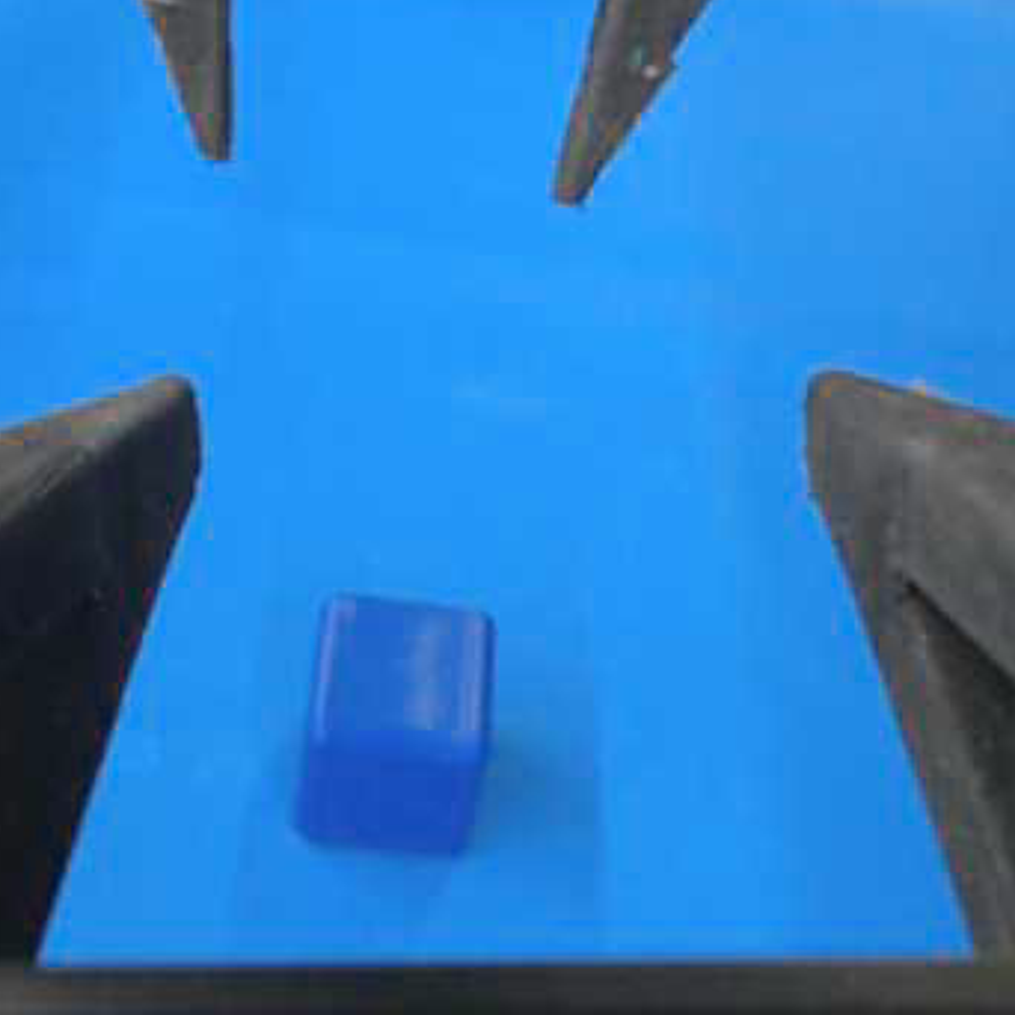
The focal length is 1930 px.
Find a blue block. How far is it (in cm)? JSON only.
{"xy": [399, 746], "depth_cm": 39.8}
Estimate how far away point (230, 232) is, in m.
0.578
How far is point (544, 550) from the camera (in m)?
0.507
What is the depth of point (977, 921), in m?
0.121
